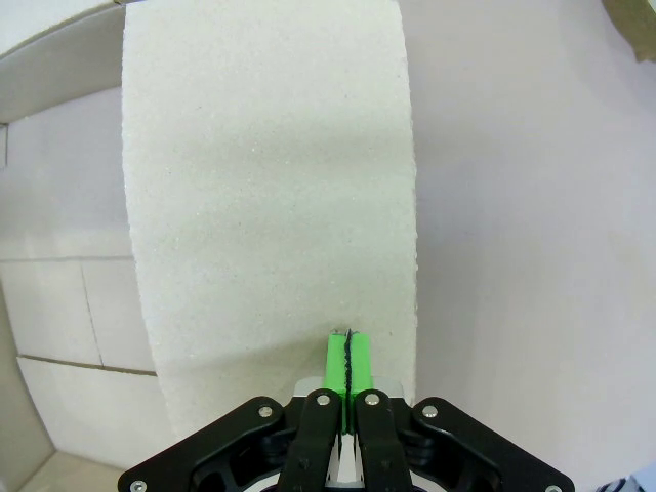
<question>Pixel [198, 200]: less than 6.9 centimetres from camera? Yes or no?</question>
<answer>no</answer>
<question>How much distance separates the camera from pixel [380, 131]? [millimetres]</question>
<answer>approximately 129 millimetres</answer>
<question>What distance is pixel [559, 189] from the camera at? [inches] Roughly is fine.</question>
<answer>approximately 9 inches</answer>
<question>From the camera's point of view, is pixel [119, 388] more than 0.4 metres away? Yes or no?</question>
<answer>no</answer>
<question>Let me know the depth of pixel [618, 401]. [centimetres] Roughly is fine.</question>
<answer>approximately 25 centimetres</answer>
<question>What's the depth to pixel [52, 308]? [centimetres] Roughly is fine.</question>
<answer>approximately 26 centimetres</answer>
